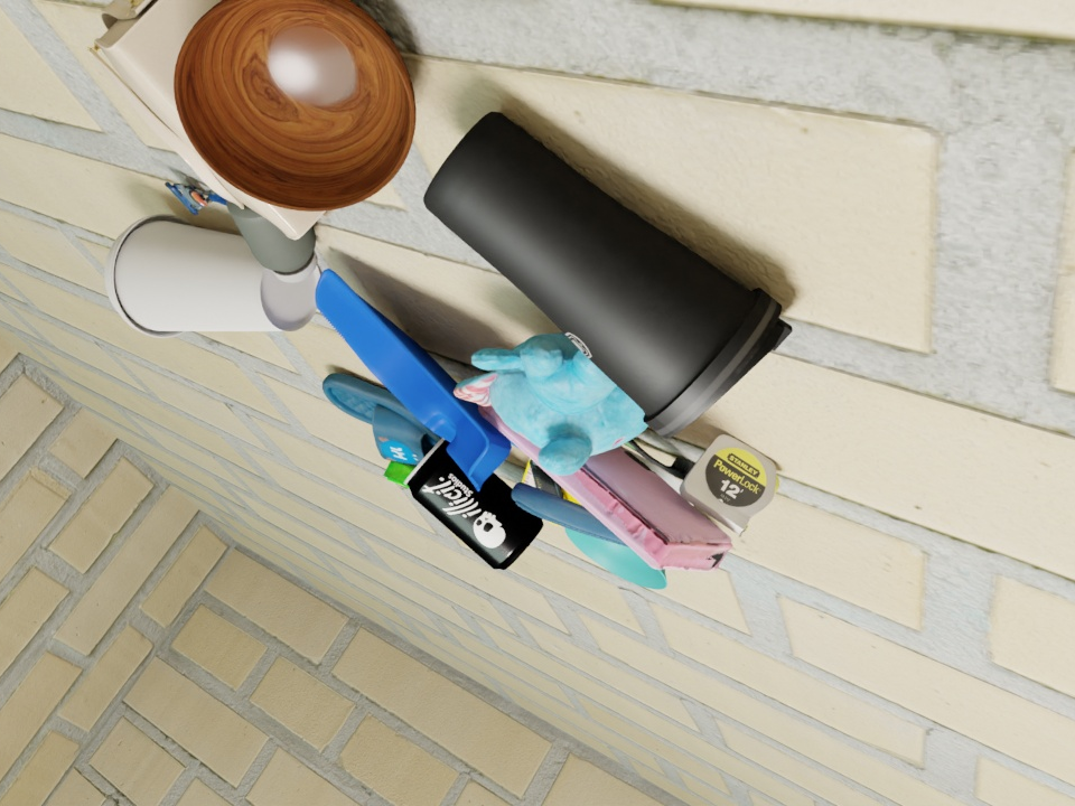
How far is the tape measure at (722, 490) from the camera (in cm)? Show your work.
Opposite edges: (698, 459), (765, 507)
Actual size across the view ≈ 6.5 cm
Apparent size = √((765 - 698)² + (507 - 459)²) = 82 px
Focal length ≈ 1030 px
Distance = focal length · actual size / apparent size = 1030 · 6.5 / 82 = 81.6 cm
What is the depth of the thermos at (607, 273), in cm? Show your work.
Opposite edges: (472, 126), (735, 384)
Actual size across the view ≈ 22.4 cm
Apparent size = √((735 - 472)² + (384 - 126)²) = 368 px
Distance = focal length · actual size / apparent size = 1030 · 22.4 / 368 = 62.7 cm
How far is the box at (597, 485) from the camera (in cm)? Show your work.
Opposite edges: (489, 407), (682, 569)
Actual size across the view ≈ 20.6 cm
Apparent size = √((682 - 489)² + (569 - 407)²) = 252 px
Distance = focal length · actual size / apparent size = 1030 · 20.6 / 252 = 84.2 cm
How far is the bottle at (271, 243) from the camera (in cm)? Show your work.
Opposite edges: (228, 212), (315, 241)
Actual size across the view ≈ 8.0 cm
Apparent size = √((315 - 228)² + (241 - 212)²) = 92 px
Distance = focal length · actual size / apparent size = 1030 · 8.0 / 92 = 89.6 cm
